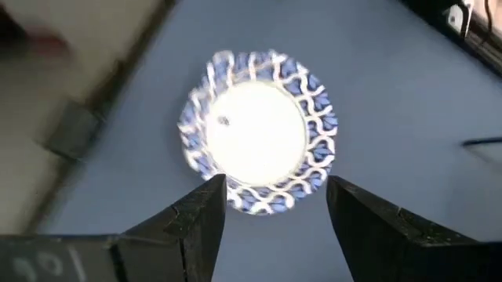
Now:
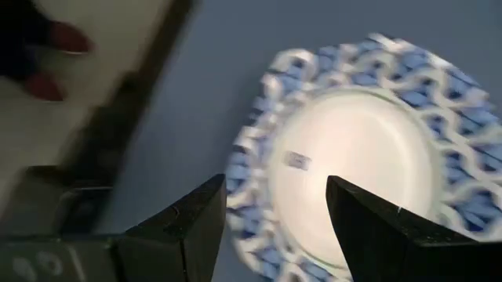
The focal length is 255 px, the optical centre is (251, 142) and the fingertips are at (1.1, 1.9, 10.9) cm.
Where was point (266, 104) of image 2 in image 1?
[207, 79]
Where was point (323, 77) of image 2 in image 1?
[240, 71]
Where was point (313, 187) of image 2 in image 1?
[232, 136]
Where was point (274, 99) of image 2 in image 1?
[212, 79]
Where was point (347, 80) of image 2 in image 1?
[254, 75]
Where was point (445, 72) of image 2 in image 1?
[307, 76]
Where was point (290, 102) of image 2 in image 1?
[220, 84]
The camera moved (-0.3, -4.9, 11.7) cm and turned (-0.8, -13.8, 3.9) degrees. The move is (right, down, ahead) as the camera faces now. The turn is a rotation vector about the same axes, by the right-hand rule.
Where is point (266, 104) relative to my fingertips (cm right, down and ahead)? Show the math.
Same point in image 1: (207, 79)
Lens distortion: small
Corrected for the turn = (207, 79) rotated by (0.8, 13.8, -3.9) degrees = (265, 77)
Shift in y = 77 - 104 = -27 px
Pixels from centre = 77 - 142 = -65 px
Depth = (focal length * move down - pixels from centre * move ahead) / shift = (255 * (-4.9) - (-65) * 11.7) / (-27) = (-1249.5 - (-760.5)) / (-27) = -489 / (-27) = 18.1 cm
Right of the camera = (x - centre x) * depth / focal length = (266 - 251) * 18.1 / 255 = 1.1 cm
Down from the camera = (y - centre y) * depth / focal length = (104 - 142) * 18.1 / 255 = -2.7 cm
From the fingertips = (right, down, depth) - fingertips = (1.1, -2.7, 18.1) - (1.1, 1.9, 10.9) = (0.0, -4.6, 7.2) cm
Between the fingers? no
